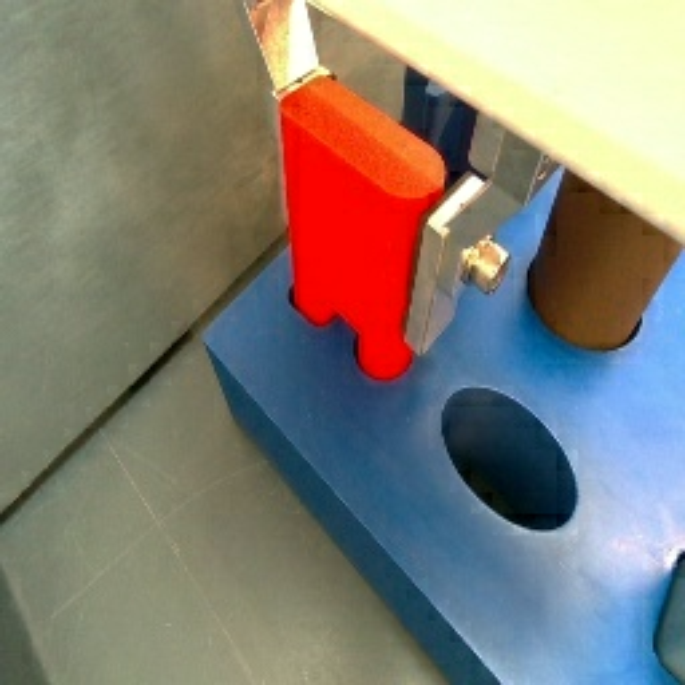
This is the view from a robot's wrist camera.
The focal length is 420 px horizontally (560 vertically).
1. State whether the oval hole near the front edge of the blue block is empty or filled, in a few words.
Empty
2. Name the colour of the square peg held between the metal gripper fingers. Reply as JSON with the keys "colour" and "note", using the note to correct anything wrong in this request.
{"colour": "red", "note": "The held piece isn't a square peg; it is a flat piece with a rounded top edge and two prongs at the bottom."}
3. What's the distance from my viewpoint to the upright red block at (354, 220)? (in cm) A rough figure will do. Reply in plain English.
Relative to the camera, the upright red block at (354, 220) sits at a depth of 12 cm.
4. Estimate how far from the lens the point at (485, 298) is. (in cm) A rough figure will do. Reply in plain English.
By my estimate, the point at (485, 298) is 18 cm from the camera.
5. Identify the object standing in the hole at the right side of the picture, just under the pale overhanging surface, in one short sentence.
It is a brown, rounded peg that looks like a cylinder.
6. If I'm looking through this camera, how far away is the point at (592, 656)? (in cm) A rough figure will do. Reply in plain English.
The range from the camera to the point at (592, 656) is 11 cm.
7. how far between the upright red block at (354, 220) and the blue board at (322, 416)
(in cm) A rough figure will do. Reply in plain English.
The distance separating the upright red block at (354, 220) and the blue board at (322, 416) is roughly 6 cm.
